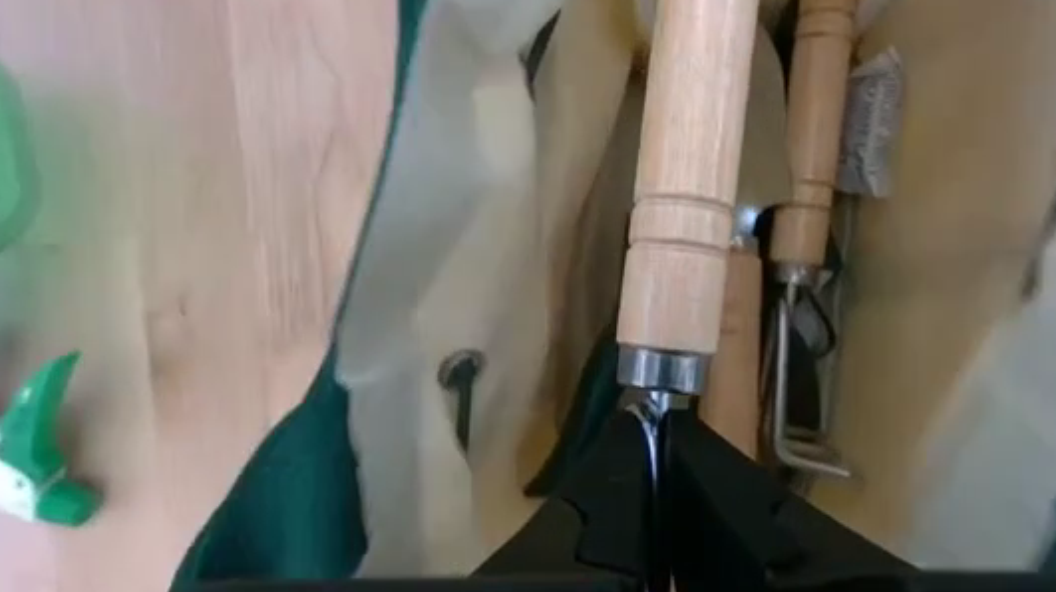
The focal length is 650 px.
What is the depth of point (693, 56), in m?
0.097
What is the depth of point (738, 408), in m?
0.181
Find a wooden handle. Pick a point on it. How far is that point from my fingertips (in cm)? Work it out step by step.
Where the fingertips would meet: at (641, 435), depth ≈ 11.0 cm
Wooden handle: at (706, 4), depth ≈ 9.7 cm
Forward = object depth − fingertip depth = 9.7 − 11.0 = -1.3 cm
Right of the fingertips ≈ 0.9 cm
Down from the fingertips ≈ -6.7 cm
Straight-line distance = √(forward² + right² + down²) = √((-1.3)² + 0.9² + (-6.7)²) = 6.9 cm
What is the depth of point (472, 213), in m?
0.115
